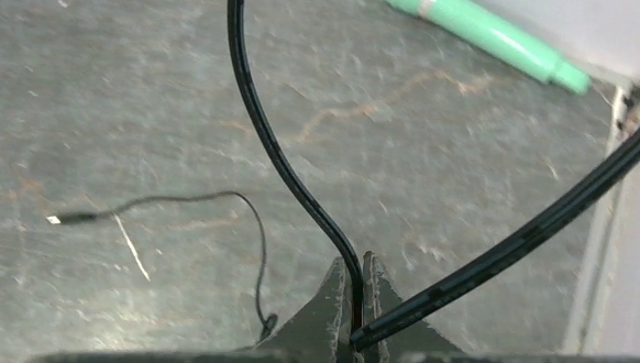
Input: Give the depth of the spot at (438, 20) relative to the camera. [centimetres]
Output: 45.8 centimetres
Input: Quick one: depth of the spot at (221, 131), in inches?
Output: 17.5 inches
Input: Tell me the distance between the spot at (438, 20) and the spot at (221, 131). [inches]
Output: 9.1 inches
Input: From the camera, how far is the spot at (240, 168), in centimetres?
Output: 43.4 centimetres
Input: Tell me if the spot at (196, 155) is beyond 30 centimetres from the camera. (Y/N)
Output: Y
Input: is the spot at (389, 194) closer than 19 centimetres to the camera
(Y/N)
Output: N
